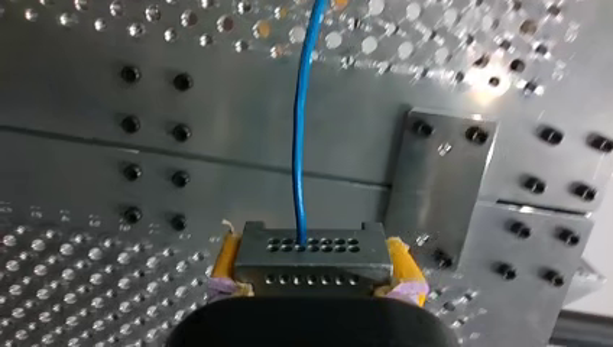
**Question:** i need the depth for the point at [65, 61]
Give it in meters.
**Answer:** 0.252 meters

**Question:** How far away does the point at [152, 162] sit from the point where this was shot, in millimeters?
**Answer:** 270 millimeters

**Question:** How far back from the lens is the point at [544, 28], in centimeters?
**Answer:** 22.9 centimeters

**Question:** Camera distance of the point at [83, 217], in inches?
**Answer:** 11.3 inches

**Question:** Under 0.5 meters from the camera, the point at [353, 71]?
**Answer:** yes

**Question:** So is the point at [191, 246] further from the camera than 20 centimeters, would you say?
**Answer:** yes

